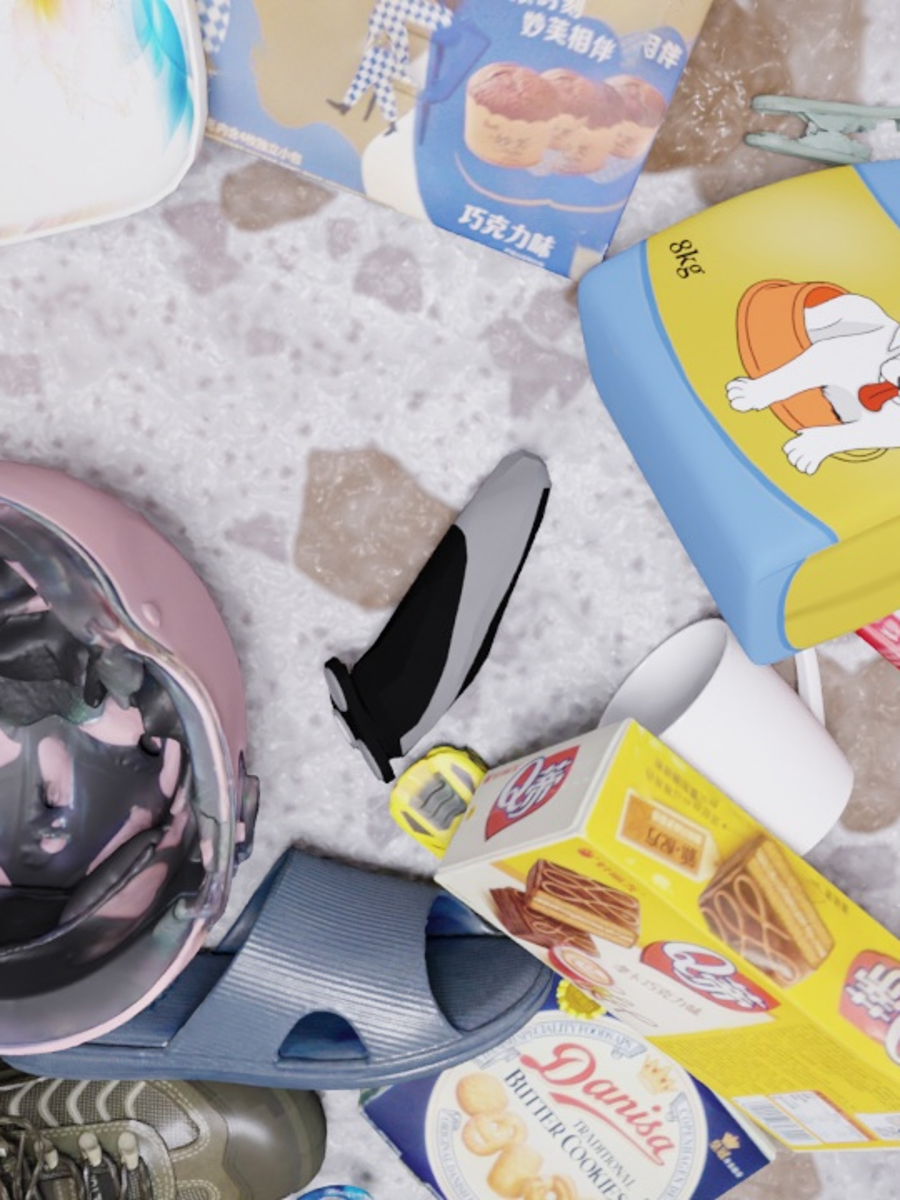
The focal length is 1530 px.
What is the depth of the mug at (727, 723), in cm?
68.0
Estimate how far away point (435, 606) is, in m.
0.650
